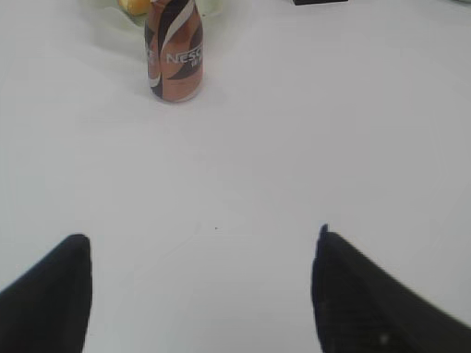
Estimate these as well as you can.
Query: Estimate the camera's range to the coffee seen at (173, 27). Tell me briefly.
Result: 410 mm from the camera.
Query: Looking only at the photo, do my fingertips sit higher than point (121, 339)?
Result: Yes.
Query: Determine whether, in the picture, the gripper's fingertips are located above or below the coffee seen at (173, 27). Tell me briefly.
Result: The gripper's fingertips appear below the coffee seen at (173, 27) in the picture.
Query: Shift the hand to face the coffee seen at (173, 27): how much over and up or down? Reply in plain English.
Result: 22 mm to the left and 25 mm up to line up with the coffee seen at (173, 27).
